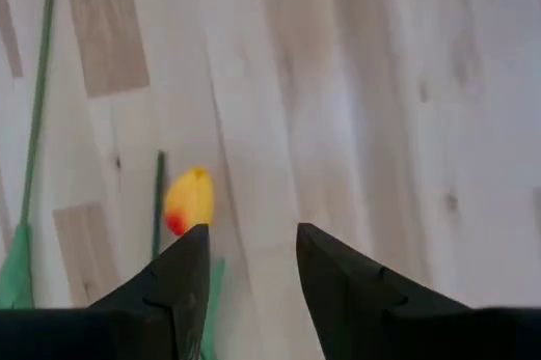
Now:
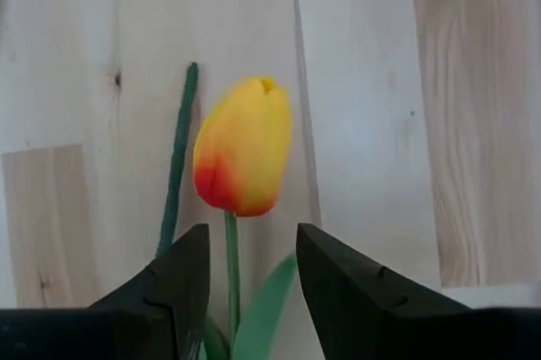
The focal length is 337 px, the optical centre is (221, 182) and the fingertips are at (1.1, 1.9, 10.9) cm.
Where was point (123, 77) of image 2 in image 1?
[121, 160]
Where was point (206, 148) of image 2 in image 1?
[170, 210]
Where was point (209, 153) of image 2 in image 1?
[172, 212]
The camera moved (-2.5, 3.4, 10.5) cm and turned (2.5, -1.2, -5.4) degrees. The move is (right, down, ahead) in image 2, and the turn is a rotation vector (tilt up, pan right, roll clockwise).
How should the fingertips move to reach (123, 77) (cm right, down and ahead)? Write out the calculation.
Match in image 1: (121, 160)
Lens distortion: small
Corrected for the turn = (121, 160) rotated by (-2.5, 1.2, 5.4) degrees = (131, 166)
Disparity in y = 166 - 77 = 89 px
Pixels from centre = 166 - 182 = -16 px
Depth = (focal length * move down - pixels from centre * move ahead) / disparity = (337 * 3.4 - (-16) * 10.5) / 89 = (1145.8 - (-168)) / 89 = 1313.8 / 89 = 14.8 cm
Right of the camera = (x - centre x) * depth / focal length = (123 - 221) * 14.8 / 337 = -4.3 cm
Down from the camera = (y - centre y) * depth / focal length = (77 - 182) * 14.8 / 337 = -4.6 cm
Offset = (right, down, depth) - fingertips = (-4.3, -4.6, 14.8) - (1.1, 1.9, 10.9) = (-5.4, -6.5, 3.9) cm
If I closed now, would that point be between the fingertips? no
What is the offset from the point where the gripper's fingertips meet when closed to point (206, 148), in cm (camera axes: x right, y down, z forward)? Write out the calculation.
Match in image 1: (170, 210)
Lens distortion: small
Corrected for the turn = (170, 210) rotated by (-2.5, 1.2, 5.4) degrees = (174, 220)
Disparity in y = 220 - 148 = 72 px
Pixels from centre = 220 - 182 = 38 px
Depth = (focal length * move down - pixels from centre * move ahead) / disparity = (337 * 3.4 - 38 * 10.5) / 72 = (1145.8 - 399) / 72 = 746.8 / 72 = 10.4 cm
Right of the camera = (x - centre x) * depth / focal length = (206 - 221) * 10.4 / 337 = -0.5 cm
Down from the camera = (y - centre y) * depth / focal length = (148 - 182) * 10.4 / 337 = -1.0 cm
Offset = (right, down, depth) - fingertips = (-0.5, -1.0, 10.4) - (1.1, 1.9, 10.9) = (-1.6, -2.9, -0.5) cm
If I closed now, would that point be between the fingertips? no
